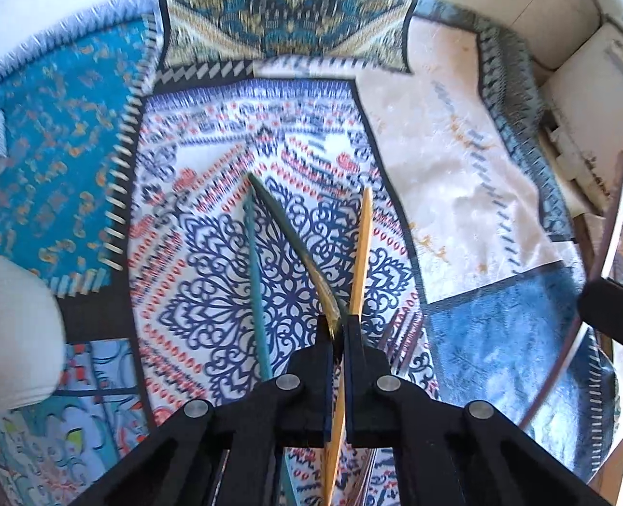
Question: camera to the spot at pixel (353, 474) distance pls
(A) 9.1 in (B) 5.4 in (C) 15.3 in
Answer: (B)

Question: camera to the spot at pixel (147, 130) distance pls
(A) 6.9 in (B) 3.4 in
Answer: (A)

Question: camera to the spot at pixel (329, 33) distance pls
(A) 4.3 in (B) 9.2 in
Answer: (B)

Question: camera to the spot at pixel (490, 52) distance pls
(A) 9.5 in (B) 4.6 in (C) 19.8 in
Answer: (A)

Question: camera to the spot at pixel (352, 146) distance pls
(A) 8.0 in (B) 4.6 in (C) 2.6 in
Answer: (A)

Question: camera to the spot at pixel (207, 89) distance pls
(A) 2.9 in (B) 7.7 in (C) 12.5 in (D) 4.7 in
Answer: (B)

